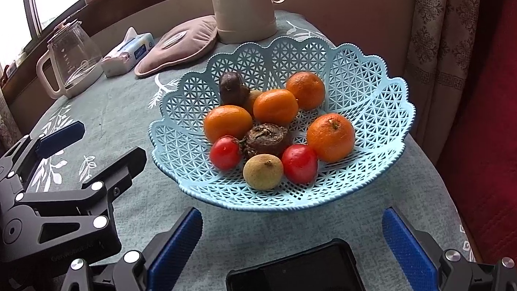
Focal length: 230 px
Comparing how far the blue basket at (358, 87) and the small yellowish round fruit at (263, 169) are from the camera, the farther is the blue basket.
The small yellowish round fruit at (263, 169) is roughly three centimetres across.
